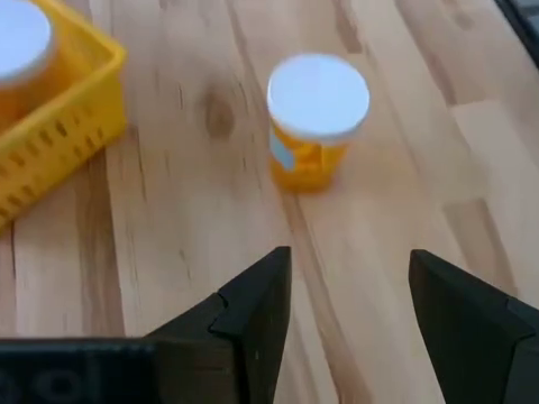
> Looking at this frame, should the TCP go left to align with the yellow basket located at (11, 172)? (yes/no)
Yes
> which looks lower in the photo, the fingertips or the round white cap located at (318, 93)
The fingertips
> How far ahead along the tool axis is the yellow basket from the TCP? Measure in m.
0.055 m
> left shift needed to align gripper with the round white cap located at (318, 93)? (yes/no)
Yes
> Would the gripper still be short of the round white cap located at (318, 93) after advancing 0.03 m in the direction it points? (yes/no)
Yes
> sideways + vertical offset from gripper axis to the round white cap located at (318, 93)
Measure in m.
0.012 m left, 0.047 m up
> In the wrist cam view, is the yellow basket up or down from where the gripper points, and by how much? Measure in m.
0.015 m up
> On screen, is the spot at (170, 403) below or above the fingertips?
Below
